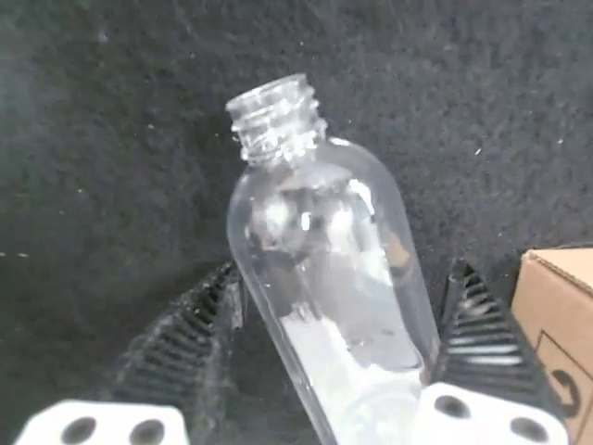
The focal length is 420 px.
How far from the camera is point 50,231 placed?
0.12m

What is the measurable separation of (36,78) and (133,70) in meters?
0.02

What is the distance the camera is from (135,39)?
4.15 inches

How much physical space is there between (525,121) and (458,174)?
2.4cm

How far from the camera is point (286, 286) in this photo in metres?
0.10

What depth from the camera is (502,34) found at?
114 millimetres

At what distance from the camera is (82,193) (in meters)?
0.12

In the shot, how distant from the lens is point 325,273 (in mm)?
103

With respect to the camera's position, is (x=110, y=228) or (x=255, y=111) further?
(x=110, y=228)

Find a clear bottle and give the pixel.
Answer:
(325,277)

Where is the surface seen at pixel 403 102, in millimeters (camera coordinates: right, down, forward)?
(31, -32, 117)

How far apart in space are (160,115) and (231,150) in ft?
0.07

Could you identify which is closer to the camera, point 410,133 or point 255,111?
point 255,111

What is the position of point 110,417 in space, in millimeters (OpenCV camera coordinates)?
(-32, 35, 74)

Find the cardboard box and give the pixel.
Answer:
[561,306]

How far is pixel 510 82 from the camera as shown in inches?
4.66

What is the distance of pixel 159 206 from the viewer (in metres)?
0.12

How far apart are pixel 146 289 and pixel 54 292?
0.03m

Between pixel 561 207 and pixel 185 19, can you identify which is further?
pixel 561 207
